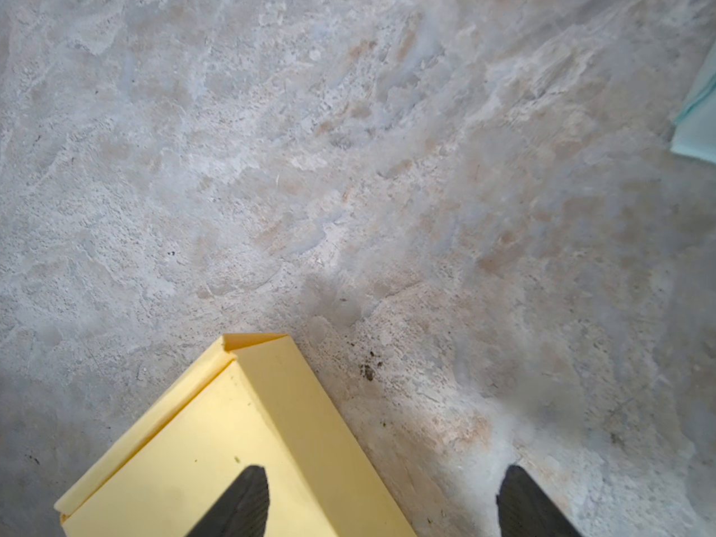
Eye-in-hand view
Hooking the yellow box at (247, 408) and towing it rightward across the picture would take it which way, away from the centre or toward the centre? Answer in JSON.

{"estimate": "toward the centre"}

In a top-bottom mirrored copy of this photo, which side shows the yellow box at (247, 408), right or left? Answer in JSON.

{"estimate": "left"}

